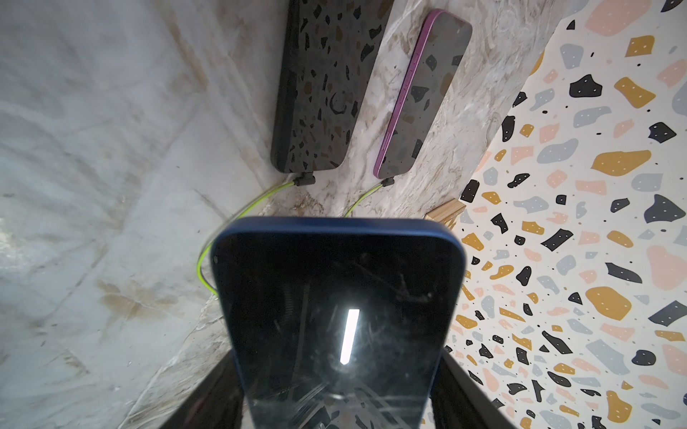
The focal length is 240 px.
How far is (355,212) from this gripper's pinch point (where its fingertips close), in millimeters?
220

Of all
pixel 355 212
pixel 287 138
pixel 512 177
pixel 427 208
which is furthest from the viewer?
pixel 512 177

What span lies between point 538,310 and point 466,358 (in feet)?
0.989

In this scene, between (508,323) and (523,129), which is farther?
(508,323)

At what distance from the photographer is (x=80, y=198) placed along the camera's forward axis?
0.395 feet

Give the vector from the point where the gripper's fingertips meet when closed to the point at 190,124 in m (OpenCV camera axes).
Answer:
(-0.082, -0.101, 0.037)

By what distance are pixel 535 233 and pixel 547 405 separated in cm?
44.4

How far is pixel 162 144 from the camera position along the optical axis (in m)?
0.130

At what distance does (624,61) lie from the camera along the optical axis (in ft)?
1.191

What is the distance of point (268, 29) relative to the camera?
13.1 cm

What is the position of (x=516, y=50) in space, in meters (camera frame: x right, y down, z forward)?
(0.244, -0.223, 0.331)

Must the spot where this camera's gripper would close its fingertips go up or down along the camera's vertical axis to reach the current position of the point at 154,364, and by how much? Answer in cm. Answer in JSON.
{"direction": "down", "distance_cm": 7.3}

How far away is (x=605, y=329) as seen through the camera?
1.578 ft

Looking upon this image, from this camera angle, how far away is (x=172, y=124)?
0.418 feet

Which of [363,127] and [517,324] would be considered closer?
[363,127]

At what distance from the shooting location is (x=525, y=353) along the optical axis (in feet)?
2.037

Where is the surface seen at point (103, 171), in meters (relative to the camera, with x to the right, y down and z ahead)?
(-0.118, -0.025, 0.120)

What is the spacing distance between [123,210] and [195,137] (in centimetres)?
5.6

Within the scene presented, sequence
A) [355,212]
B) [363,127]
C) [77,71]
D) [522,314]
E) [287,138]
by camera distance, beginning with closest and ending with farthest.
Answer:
[77,71] → [287,138] → [363,127] → [355,212] → [522,314]

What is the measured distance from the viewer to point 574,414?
0.577 metres

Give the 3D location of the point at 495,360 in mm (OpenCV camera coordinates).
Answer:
(449, 369, 692)

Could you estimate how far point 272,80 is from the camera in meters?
0.147

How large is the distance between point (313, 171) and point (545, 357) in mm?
735

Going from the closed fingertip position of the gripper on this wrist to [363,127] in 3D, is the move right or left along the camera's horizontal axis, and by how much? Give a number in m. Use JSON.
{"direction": "right", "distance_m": 0.022}

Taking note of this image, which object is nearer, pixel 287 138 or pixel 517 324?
pixel 287 138

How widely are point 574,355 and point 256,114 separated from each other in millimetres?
774

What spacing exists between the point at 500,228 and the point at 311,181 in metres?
0.545
